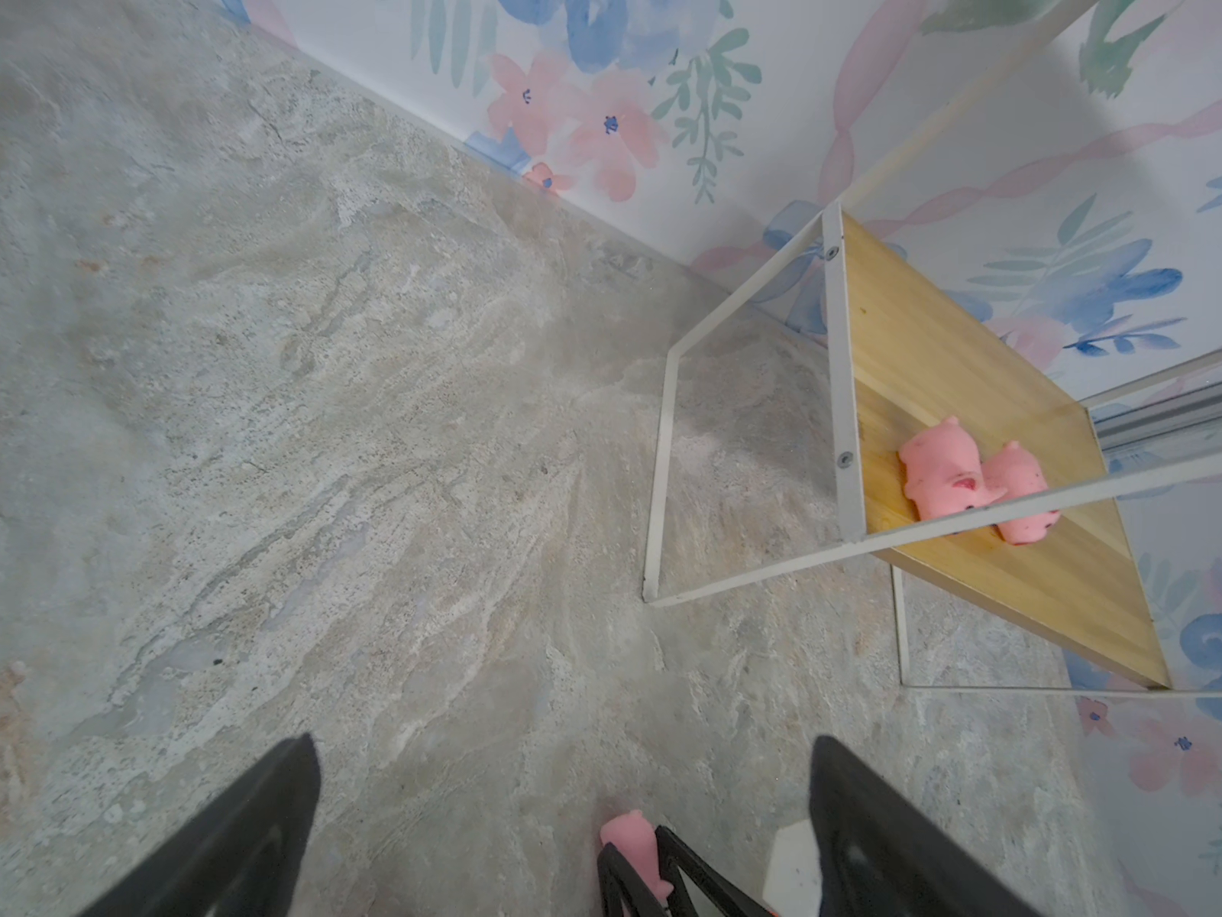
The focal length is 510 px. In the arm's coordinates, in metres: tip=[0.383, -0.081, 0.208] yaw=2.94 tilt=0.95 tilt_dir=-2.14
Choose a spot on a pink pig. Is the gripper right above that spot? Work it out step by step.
Pink pig: pixel (945, 488)
Where the gripper would land: (375, 727)
Offset right in the image ≈ 0.202 m
Offset up in the image ≈ 0.090 m
Image right, in the arm's axes = (cos(yaw), sin(yaw)) = (cos(2.94), sin(2.94)) = (-0.980, 0.200)
Image up, in the arm's axes = (-sin(yaw), cos(yaw)) = (-0.200, -0.980)
Move = offset right * image right + offset up * image up = 0.202 * (-0.980, 0.200) + 0.090 * (-0.200, -0.980) = (-0.216, -0.048) m
Target = tip + move = (0.383, -0.081) + (-0.216, -0.048) = (0.167, -0.129) m
Distance to move = sqrt((-0.216)^2 + (-0.048)^2) = 0.221 m
Lined up (within 0.02 m)? 0.221 >= 0.02, so no
